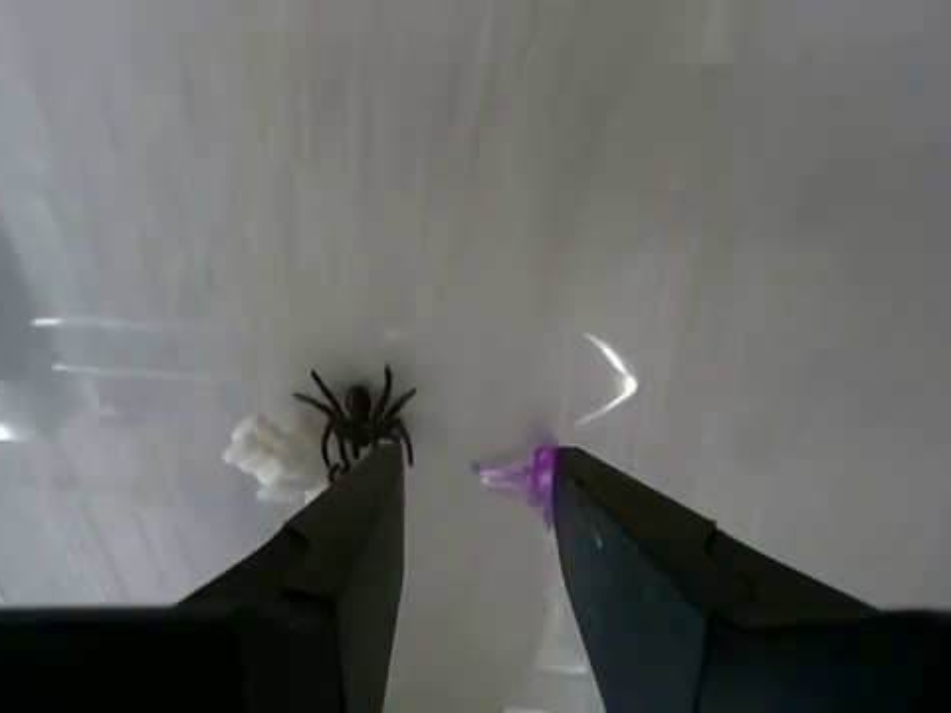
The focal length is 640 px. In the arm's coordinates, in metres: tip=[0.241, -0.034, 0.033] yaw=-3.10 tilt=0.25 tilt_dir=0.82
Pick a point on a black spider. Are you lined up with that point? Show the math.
Black spider: pixel (359, 414)
Spot straight below the gripper: (500, 355)
Offset right in the picture ≈ -0.034 m
Offset up in the picture ≈ -0.020 m
Picture right, in the arm's axes = (cos(yaw), sin(yaw)) = (cos(-3.10), sin(-3.10)) = (-0.999, -0.042)
Picture up, in the arm's axes = (-sin(yaw), cos(yaw)) = (0.042, -0.999)
Move = offset right · picture right + offset up · picture up = -0.034 · (-0.999, -0.042) + (-0.020) · (0.042, -0.999) = (0.033, 0.021) m
Goal = tip + move = (0.241, -0.034) + (0.033, 0.021) = (0.274, -0.013) m
Length of the move = √(0.033² + 0.021²) = 0.039 m
Lined up (within 0.02 m)? 0.039 ≥ 0.02, so no
